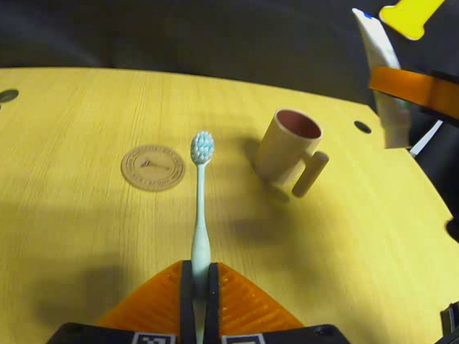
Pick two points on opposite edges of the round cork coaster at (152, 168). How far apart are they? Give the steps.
Actual size ≈ 8.9 cm
Opposite edges: (120, 168), (186, 168)
Apparent size = 186 − 120 = 66 px
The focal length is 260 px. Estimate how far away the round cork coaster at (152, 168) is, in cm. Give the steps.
Depth = focal length × actual size / apparent size = 260 × 8.9 / 66 = 35.1 cm
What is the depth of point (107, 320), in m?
0.075
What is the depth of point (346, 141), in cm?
50.4
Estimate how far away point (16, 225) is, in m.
0.231
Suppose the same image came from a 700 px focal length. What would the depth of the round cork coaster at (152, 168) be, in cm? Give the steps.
Depth = focal length × actual size / apparent size = 700 × 8.9 / 66 = 94.4 cm
